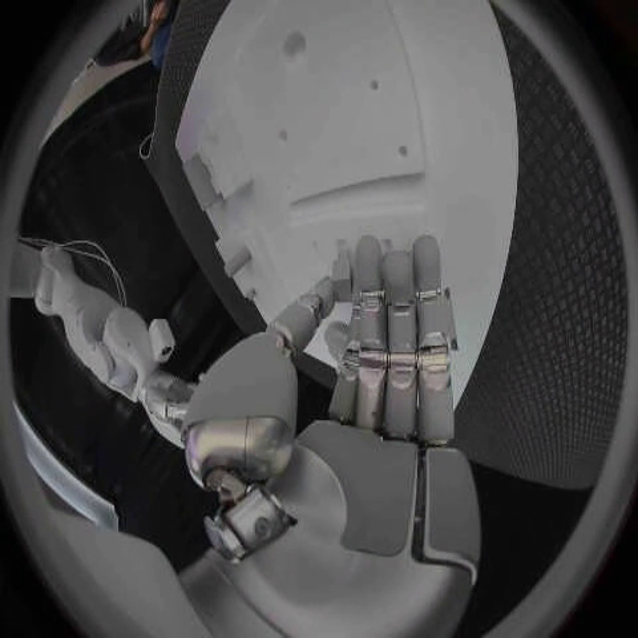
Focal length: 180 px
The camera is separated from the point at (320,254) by 156 mm.
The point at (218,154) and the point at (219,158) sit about 4 mm from each other.
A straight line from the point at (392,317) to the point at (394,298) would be 8 mm long.
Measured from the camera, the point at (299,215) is 151 mm away.
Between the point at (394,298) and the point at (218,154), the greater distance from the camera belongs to the point at (218,154).
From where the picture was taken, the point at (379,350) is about 90 mm away.
